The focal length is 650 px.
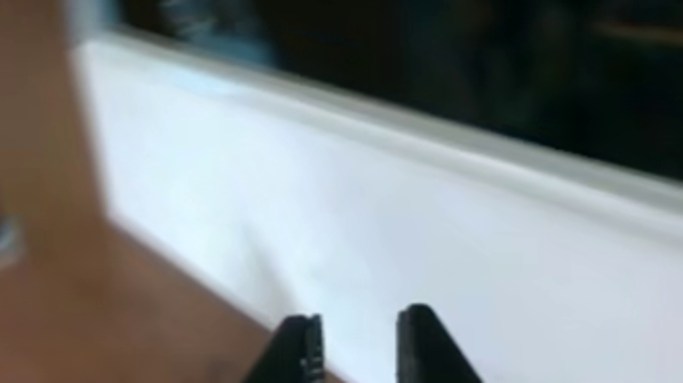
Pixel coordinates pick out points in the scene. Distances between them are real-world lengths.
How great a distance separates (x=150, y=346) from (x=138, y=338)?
0.094 ft

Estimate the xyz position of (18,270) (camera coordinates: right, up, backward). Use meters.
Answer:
(-0.574, -0.138, -1.185)

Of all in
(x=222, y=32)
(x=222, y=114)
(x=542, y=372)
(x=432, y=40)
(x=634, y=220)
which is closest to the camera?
(x=634, y=220)

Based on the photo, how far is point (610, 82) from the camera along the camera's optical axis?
63.9cm

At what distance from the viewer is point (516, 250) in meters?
0.58

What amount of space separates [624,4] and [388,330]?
0.43m

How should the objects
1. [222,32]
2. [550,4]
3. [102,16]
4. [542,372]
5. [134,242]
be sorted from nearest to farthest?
[542,372]
[550,4]
[222,32]
[102,16]
[134,242]

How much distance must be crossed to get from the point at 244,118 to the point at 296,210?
0.453 feet

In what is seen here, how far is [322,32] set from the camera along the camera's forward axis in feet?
2.88

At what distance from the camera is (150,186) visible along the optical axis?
1.12 m

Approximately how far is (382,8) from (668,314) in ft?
1.59

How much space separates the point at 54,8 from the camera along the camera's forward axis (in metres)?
1.12

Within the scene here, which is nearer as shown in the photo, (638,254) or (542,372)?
(638,254)

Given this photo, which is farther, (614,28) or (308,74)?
(308,74)

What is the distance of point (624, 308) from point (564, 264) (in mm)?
56

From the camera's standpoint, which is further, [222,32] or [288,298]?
[222,32]

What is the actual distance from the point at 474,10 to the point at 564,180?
271 millimetres

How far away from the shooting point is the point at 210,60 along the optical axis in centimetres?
95.2

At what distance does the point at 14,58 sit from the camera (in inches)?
43.61

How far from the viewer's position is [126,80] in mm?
1056

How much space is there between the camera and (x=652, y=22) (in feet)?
1.96

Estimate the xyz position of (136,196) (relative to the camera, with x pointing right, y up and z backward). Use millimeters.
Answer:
(-366, -7, -1175)

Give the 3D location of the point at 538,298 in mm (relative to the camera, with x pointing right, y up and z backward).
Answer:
(173, -93, -577)
